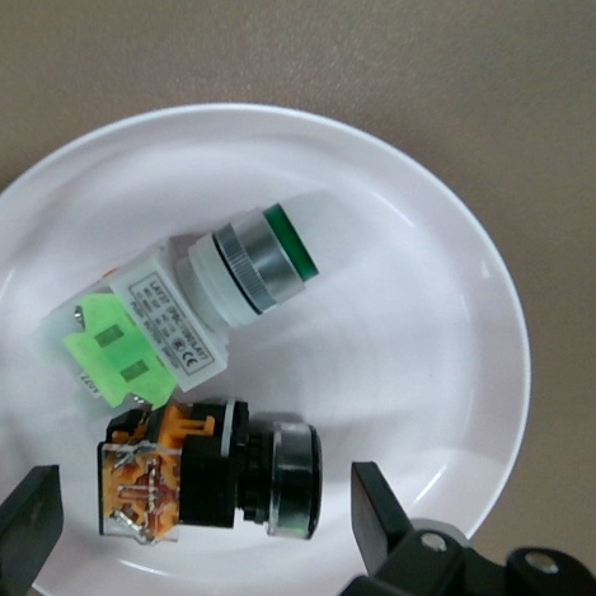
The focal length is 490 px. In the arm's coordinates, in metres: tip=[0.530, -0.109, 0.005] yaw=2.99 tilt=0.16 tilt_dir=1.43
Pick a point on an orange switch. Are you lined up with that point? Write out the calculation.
Orange switch: pixel (207, 469)
Where the gripper would land: (205, 472)
Gap right in the image ≈ 0.002 m
Gap up in the image ≈ 0.014 m
Image right, in the arm's axes = (cos(yaw), sin(yaw)) = (cos(2.99), sin(2.99)) = (-0.989, 0.151)
Image up, in the arm's axes = (-sin(yaw), cos(yaw)) = (-0.151, -0.989)
Move = gap right × image right + gap up × image up = 0.002 × (-0.989, 0.151) + 0.014 × (-0.151, -0.989) = (-0.004, -0.014) m
New position = tip + move = (0.530, -0.109) + (-0.004, -0.014) = (0.526, -0.123) m
Distance to move = √((-0.004)² + (-0.014)²) = 0.015 m
Lined up (within 0.02 m)? 0.015 < 0.02, so yes
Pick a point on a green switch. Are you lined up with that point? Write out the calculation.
Green switch: pixel (178, 314)
Where the gripper would land: (205, 472)
Gap right in the image ≈ -0.004 m
Gap up in the image ≈ 0.062 m
Image right, in the arm's axes = (cos(yaw), sin(yaw)) = (cos(2.99), sin(2.99)) = (-0.989, 0.151)
Image up, in the arm's axes = (-sin(yaw), cos(yaw)) = (-0.151, -0.989)
Move = gap right × image right + gap up × image up = -0.004 × (-0.989, 0.151) + 0.062 × (-0.151, -0.989) = (-0.005, -0.062) m
New position = tip + move = (0.530, -0.109) + (-0.005, -0.062) = (0.525, -0.171) m
Distance to move = √((-0.005)² + (-0.062)²) = 0.062 m
Lined up (within 0.02 m)? 0.062 ≥ 0.02, so no
